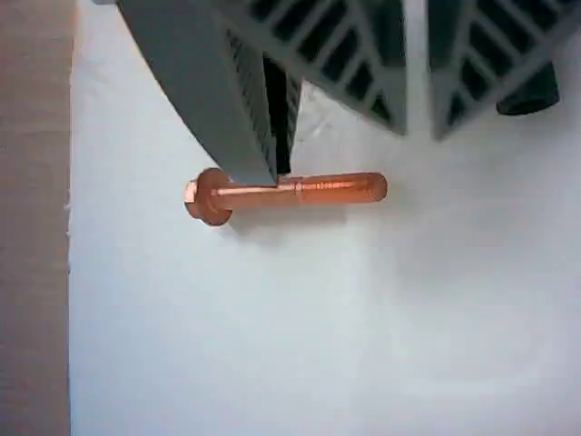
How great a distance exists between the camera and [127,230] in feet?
0.73

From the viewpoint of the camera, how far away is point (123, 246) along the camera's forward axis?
0.22m

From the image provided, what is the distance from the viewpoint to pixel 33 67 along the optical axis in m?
0.20

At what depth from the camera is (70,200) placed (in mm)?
214

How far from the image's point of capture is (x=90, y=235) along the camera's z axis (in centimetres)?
21.8

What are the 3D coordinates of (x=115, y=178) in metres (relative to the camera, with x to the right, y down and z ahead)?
(-0.088, -0.018, 0.220)

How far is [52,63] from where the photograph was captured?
0.20 metres

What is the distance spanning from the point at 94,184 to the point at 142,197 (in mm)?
24

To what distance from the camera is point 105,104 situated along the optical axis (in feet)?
0.70

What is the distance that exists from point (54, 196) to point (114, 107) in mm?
55

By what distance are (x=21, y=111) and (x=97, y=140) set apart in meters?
0.04

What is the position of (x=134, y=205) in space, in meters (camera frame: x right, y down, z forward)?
(-0.079, -0.004, 0.224)

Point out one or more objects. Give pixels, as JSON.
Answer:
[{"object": "bolt", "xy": [318, 188]}]

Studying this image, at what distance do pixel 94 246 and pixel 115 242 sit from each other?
0.01 meters

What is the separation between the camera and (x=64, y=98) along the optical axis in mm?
208
